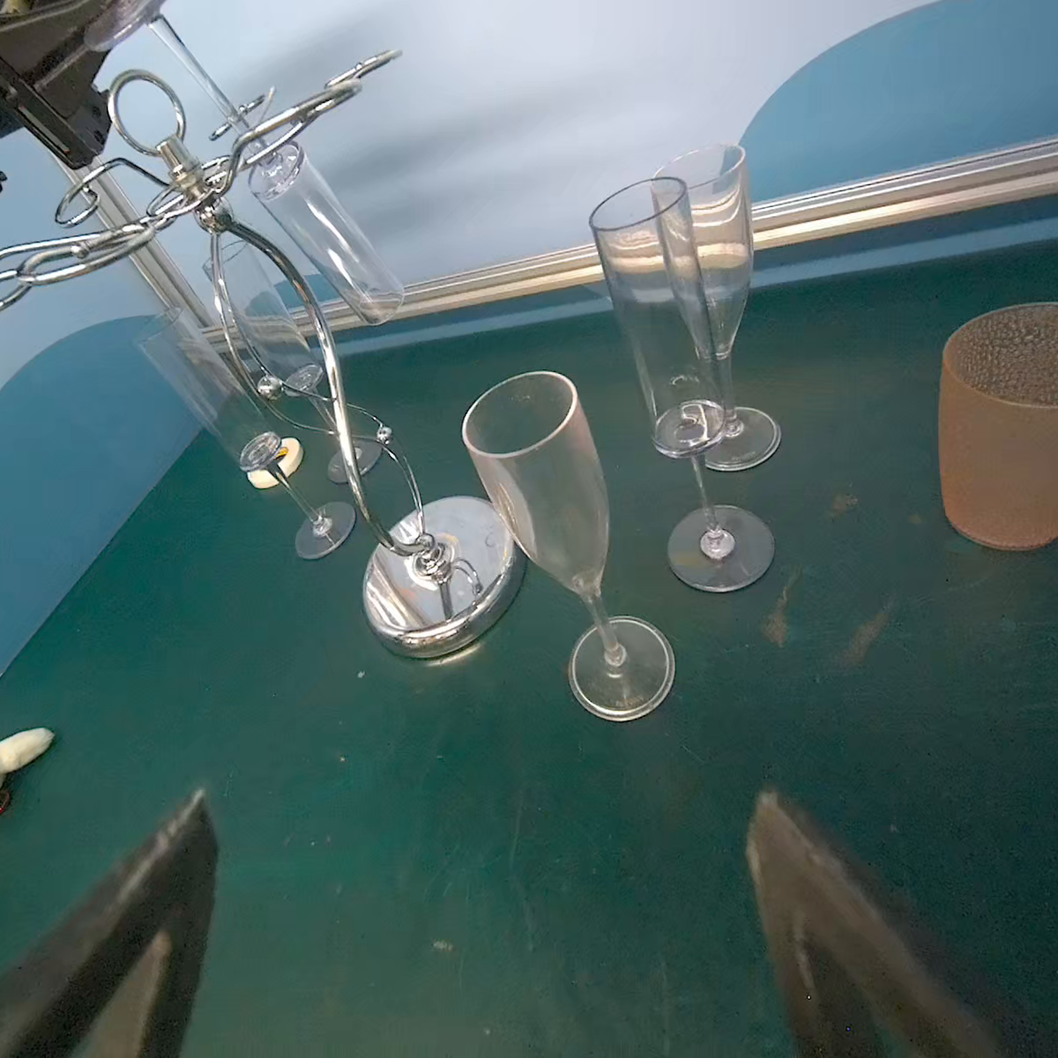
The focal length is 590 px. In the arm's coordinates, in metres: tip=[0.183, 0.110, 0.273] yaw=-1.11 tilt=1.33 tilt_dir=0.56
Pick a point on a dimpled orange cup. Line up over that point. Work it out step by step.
Dimpled orange cup: at (1050, 368)
Where the gripper would land: (695, 1057)
Offset right in the picture ≈ 0.268 m
Offset up in the picture ≈ 0.236 m
Picture right, in the arm's axes = (cos(yaw), sin(yaw)) = (cos(-1.11), sin(-1.11)) = (0.445, -0.896)
Picture up, in the arm's axes = (-sin(yaw), cos(yaw)) = (0.896, 0.445)
Move = offset right * picture right + offset up * picture up = 0.268 * (0.445, -0.896) + 0.236 * (0.896, 0.445) = (0.331, -0.135) m
Goal = tip + move = (0.183, 0.110) + (0.331, -0.135) = (0.514, -0.025) m
Distance to move = sqrt(0.331^2 + (-0.135)^2) = 0.357 m
Lined up before the move (within 0.02 m)? 0.357 >= 0.02, so no
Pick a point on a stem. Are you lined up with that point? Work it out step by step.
Stem: at (609, 641)
Where the gripper would land: (695, 1057)
Offset right in the picture ≈ 0.003 m
Offset up in the picture ≈ 0.184 m
Picture right, in the arm's axes = (cos(yaw), sin(yaw)) = (cos(-1.11), sin(-1.11)) = (0.445, -0.896)
Picture up, in the arm's axes = (-sin(yaw), cos(yaw)) = (0.896, 0.445)
Move = offset right * picture right + offset up * picture up = 0.003 * (0.445, -0.896) + 0.184 * (0.896, 0.445) = (0.166, 0.079) m
Goal = tip + move = (0.183, 0.110) + (0.166, 0.079) = (0.349, 0.189) m
Distance to move = sqrt(0.166^2 + 0.079^2) = 0.184 m
Lined up (within 0.02 m)? 0.184 >= 0.02, so no
